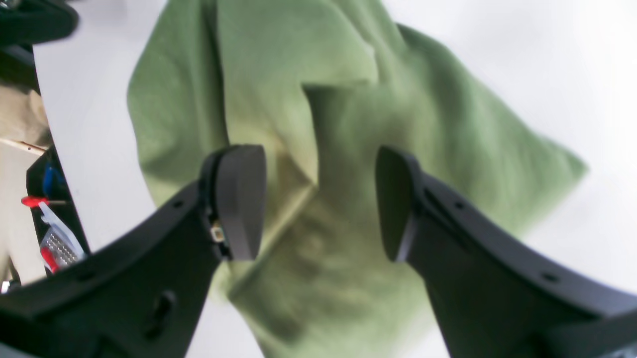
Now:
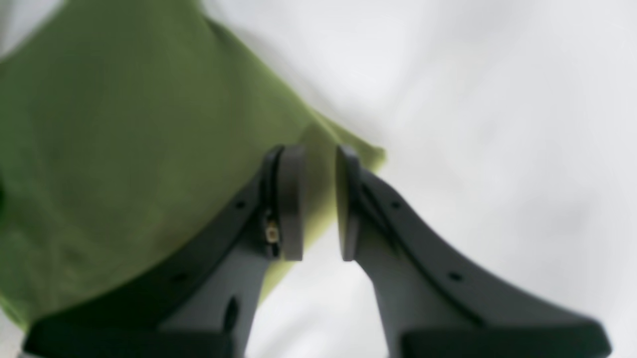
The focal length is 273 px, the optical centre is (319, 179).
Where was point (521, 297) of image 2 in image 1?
on the gripper
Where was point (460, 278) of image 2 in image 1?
on the gripper
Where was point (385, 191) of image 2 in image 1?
on the gripper
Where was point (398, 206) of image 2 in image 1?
on the gripper
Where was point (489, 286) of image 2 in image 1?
on the gripper
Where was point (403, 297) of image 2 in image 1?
on the gripper
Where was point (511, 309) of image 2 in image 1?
on the gripper
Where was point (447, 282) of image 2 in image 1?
on the gripper
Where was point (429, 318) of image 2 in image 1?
on the gripper
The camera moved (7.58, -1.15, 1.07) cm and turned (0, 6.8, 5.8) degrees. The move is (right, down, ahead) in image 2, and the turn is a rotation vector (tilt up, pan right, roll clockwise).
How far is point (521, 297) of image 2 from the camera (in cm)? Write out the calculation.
Same point in image 1: it moves with the camera, so can't triangulate
Depth by eye ≈ 5.1 cm
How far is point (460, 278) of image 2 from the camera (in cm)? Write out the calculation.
Same point in image 1: it moves with the camera, so can't triangulate
Depth by eye ≈ 5.6 cm
